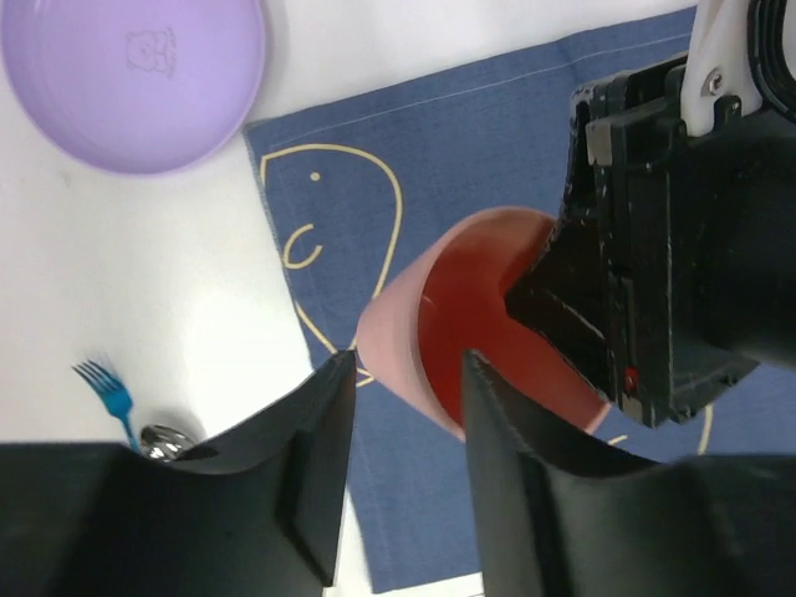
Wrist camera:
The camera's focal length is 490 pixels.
**Question:** Looking at a see-through print of this image from the printed side, is the pink cup located at (411, 322) to the left or right of the blue fork located at (117, 401)?
**Answer:** right

**Question:** In photo terms, if a rope tied to the blue fork located at (117, 401) is pulled leftwards, does the blue fork located at (117, 401) move away from the centre or toward the centre?
**Answer:** away from the centre

**Question:** Suppose a cable pulls the pink cup located at (411, 322) and the blue fork located at (117, 401) toward the lens at the same speed. Does the blue fork located at (117, 401) arrive first?
**Answer:** no

**Question:** Which vertical line of a 3x3 composition grid lies farther from the purple plate located at (139, 86): left or right?
**Answer:** right

